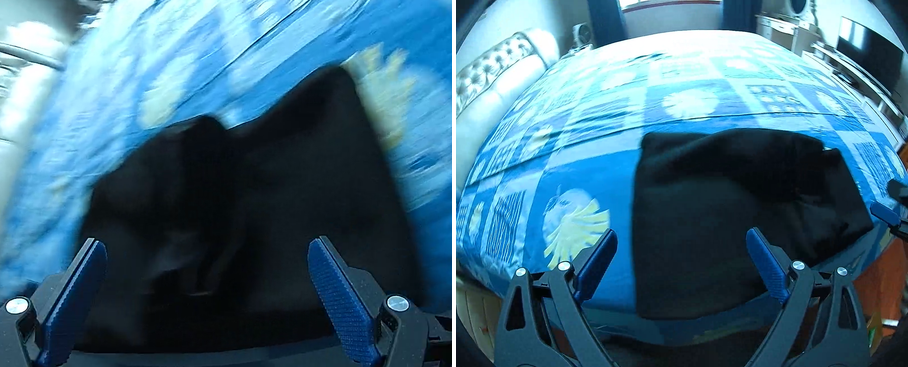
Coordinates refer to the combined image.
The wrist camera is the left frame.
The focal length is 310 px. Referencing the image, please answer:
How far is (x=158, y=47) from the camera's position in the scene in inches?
22.27

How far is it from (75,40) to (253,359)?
7.535 ft

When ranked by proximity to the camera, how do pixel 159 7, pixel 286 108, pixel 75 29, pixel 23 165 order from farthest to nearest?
1. pixel 75 29
2. pixel 23 165
3. pixel 159 7
4. pixel 286 108

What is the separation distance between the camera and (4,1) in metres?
1.710

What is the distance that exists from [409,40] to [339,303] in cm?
20.7

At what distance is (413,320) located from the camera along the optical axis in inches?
2.60

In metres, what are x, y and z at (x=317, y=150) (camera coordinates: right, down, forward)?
(0.056, -0.019, 0.182)

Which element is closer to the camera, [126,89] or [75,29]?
[126,89]

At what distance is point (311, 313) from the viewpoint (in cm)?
16.8

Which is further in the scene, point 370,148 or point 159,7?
point 159,7

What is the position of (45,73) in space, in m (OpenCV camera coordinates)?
(-1.058, -0.634, 1.503)

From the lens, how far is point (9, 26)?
1.487m

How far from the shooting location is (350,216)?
0.523 feet

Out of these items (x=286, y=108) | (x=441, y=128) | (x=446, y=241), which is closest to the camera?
(x=446, y=241)

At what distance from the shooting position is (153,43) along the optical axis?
1.977 ft

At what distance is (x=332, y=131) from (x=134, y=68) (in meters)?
0.563

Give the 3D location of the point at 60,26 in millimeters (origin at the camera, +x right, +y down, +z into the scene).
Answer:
(-1385, -1308, 2082)

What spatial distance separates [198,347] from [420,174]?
0.198 m

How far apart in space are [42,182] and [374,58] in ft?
3.173

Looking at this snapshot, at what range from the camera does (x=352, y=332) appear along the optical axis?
0.255ft

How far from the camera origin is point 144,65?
576 millimetres

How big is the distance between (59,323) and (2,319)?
0.017 metres
